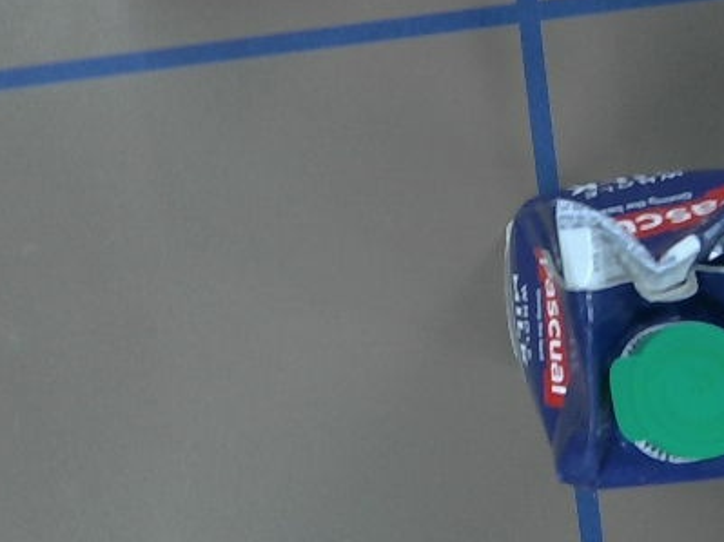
How far off is the point at (352, 528) from whoever took this picture?

about 40.0 cm

How far off is the point at (594, 323) from whoever took this picture?

about 18.4 cm

How far off is the point at (8, 191) from whoever took this picture?

about 42.4 cm

How far off is the point at (587, 164) from whoever took this picture?

about 38.0 cm

How far off is the point at (681, 125) from whoever took this picture?

about 37.3 cm

How far off is the point at (249, 446) from whoever took this picture?

about 40.7 cm

Camera-to-point at (91, 300) range?

about 41.8 cm

How far off is the point at (249, 446) from the point at (352, 528)?

about 6.1 cm

